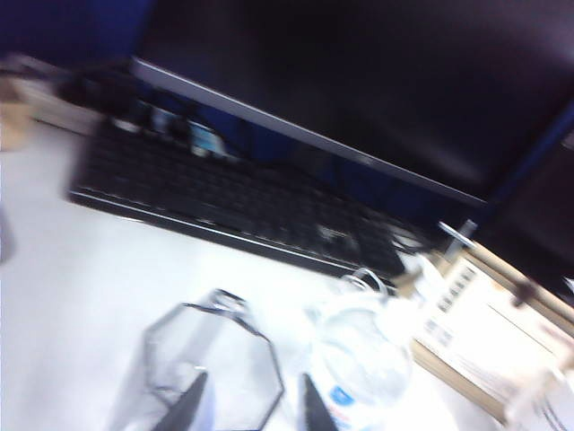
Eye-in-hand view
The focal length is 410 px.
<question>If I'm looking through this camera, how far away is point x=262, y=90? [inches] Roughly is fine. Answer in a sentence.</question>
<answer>The camera is separated from point x=262, y=90 by 17 inches.</answer>
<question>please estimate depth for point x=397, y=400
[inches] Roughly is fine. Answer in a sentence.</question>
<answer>In camera coordinates, point x=397, y=400 has a depth of 13 inches.</answer>
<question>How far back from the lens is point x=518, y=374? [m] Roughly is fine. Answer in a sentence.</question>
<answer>Point x=518, y=374 is at a depth of 0.48 metres.</answer>
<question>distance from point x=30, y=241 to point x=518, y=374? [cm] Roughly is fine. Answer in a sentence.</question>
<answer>The direct distance between point x=30, y=241 and point x=518, y=374 works out to 53 centimetres.</answer>
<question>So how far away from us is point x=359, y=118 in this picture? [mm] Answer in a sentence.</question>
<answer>The z-distance from the camera to point x=359, y=118 is 515 millimetres.</answer>
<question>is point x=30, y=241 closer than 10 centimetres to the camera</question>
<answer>no</answer>
